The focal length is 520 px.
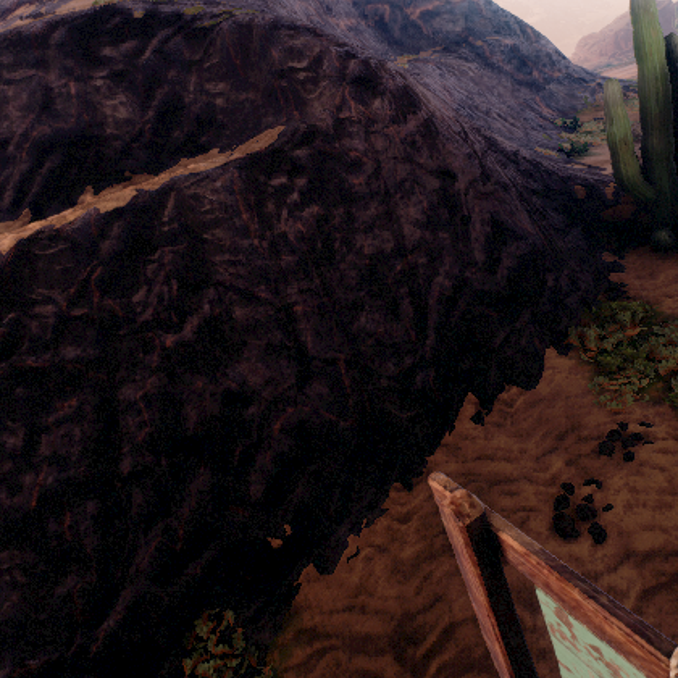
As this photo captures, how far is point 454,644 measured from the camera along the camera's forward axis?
3.95 meters

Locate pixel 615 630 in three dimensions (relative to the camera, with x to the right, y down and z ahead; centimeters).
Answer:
(82, 85, 162)

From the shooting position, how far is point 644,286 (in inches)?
298

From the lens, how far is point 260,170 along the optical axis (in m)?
6.34

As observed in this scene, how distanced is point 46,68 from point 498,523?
9203 mm

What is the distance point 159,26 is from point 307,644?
9.16 meters

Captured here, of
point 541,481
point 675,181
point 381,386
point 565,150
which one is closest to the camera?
point 541,481

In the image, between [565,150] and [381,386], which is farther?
[565,150]

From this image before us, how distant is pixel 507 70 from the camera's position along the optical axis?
20.6 meters

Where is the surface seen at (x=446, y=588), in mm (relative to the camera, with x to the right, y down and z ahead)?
(861, 1949, 4349)

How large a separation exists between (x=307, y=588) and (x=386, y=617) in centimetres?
79

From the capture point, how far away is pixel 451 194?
7.24m

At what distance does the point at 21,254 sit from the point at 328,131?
403 centimetres

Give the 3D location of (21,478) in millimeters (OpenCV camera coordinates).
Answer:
(-2647, 1135, 4564)

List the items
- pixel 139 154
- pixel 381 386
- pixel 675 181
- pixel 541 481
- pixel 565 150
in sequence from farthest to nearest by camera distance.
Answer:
1. pixel 565 150
2. pixel 675 181
3. pixel 139 154
4. pixel 381 386
5. pixel 541 481

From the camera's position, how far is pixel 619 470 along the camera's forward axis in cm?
476

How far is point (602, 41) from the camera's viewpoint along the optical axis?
6490 cm

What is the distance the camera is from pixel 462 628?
4011mm

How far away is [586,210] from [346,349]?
6259 mm

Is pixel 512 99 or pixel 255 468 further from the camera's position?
pixel 512 99

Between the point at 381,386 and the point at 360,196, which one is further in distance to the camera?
the point at 360,196

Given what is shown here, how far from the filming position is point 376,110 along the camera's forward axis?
7.15 metres

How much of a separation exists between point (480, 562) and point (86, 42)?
9.38 metres
